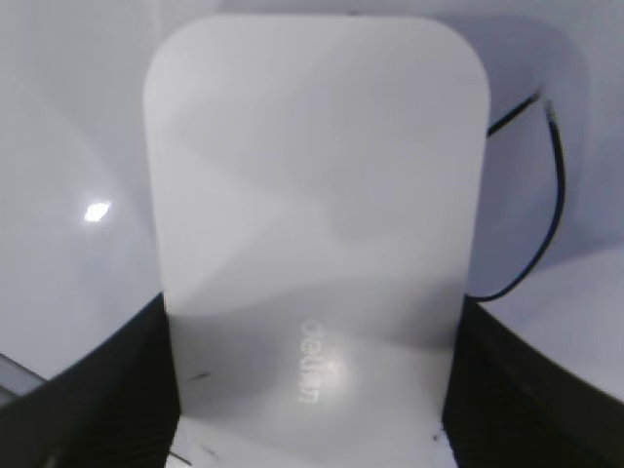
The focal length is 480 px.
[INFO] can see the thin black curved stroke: yes
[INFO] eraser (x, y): (x=318, y=194)
